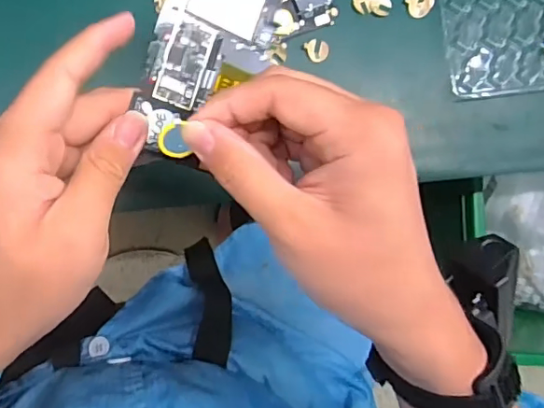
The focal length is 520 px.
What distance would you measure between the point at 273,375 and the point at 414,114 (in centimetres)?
25.5

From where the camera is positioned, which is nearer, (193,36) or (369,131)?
(369,131)

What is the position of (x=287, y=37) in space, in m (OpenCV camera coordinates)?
(0.012, -0.128, 0.395)

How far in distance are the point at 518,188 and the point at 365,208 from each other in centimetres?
55.4

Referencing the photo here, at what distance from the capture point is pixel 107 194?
232 mm

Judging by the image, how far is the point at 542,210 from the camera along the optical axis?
2.396ft

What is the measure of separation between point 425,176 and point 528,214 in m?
0.36

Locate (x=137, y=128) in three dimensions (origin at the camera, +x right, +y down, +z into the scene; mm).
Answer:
(-65, -37, 242)

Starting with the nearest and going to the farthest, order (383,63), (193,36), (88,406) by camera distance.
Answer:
(193,36)
(88,406)
(383,63)

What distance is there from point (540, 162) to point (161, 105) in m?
0.35

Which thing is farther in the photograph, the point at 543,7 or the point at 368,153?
the point at 543,7

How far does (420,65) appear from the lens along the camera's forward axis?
16.88 inches

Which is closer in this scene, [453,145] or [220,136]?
[220,136]

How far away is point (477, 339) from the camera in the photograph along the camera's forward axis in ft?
0.92

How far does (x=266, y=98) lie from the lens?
228 mm

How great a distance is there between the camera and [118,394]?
0.35 m

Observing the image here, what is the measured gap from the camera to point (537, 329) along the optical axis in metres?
0.82

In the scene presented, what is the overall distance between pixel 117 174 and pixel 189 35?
84 millimetres

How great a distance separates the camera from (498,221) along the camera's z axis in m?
0.73

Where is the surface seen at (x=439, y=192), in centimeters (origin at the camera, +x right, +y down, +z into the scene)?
(19.2, -1.5, 63.5)

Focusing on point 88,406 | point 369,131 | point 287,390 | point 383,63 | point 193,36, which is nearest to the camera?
point 369,131

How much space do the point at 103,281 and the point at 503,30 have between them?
0.88m

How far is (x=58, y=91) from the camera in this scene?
213 millimetres
